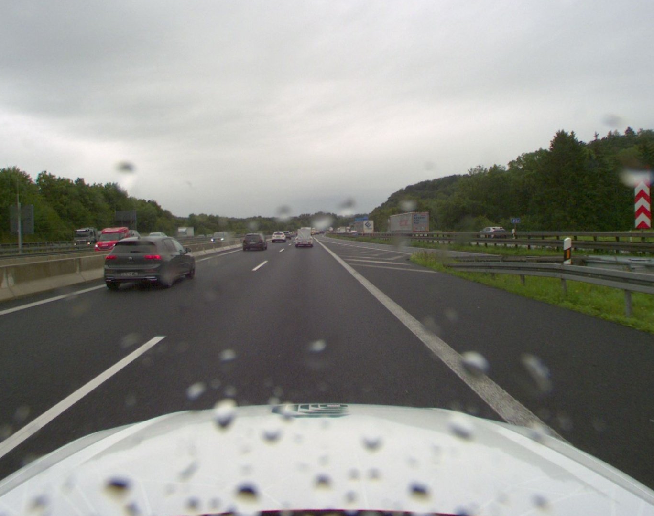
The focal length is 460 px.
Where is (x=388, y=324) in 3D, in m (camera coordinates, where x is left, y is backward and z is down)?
(-0.95, -7.58, 1.04)

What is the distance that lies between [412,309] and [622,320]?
3329 mm

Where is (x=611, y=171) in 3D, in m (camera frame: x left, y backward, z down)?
(-48.51, -81.55, -14.84)

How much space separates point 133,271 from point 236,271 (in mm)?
6697

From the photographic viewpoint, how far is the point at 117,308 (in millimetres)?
9313

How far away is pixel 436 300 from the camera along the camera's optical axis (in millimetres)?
10148

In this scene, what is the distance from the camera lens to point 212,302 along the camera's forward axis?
33.2 ft

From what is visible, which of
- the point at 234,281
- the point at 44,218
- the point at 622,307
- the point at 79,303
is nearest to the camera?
the point at 622,307

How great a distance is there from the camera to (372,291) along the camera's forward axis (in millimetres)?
11651

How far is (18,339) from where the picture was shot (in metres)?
6.78

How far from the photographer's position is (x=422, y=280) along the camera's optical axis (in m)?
14.1

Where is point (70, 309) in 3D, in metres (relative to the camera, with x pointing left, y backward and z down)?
(5.26, -9.27, 1.02)

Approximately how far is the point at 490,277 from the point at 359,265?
6791 millimetres

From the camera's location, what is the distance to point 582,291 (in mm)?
10446

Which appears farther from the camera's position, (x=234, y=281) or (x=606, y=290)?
(x=234, y=281)

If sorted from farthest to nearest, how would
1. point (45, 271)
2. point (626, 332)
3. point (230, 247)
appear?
1. point (230, 247)
2. point (45, 271)
3. point (626, 332)

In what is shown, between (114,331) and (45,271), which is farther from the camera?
(45,271)

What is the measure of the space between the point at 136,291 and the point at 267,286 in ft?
11.5

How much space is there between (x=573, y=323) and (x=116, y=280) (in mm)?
9780

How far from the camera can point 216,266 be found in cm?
2064

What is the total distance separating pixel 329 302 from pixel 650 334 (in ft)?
18.0

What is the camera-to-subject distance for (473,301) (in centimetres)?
986

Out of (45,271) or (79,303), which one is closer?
(79,303)
